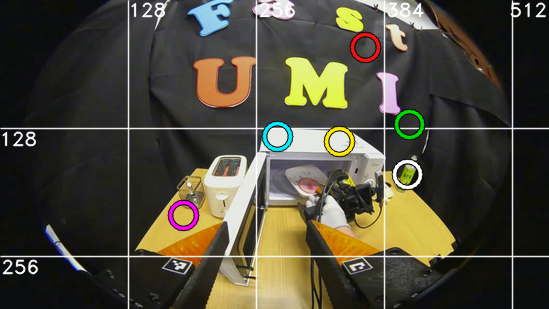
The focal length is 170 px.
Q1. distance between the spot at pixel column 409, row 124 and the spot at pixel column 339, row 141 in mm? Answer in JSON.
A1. {"value_mm": 699}

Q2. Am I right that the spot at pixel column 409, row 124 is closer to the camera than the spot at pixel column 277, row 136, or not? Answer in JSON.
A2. {"value": false}

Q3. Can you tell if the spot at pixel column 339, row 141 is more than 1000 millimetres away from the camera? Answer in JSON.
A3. {"value": false}

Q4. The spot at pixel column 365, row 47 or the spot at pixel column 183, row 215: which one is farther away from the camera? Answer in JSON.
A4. {"value": "spot at pixel column 365, row 47"}

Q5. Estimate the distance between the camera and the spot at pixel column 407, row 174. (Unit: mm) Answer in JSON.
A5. {"value_mm": 566}

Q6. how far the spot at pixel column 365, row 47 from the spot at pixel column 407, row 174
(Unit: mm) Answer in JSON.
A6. {"value_mm": 811}

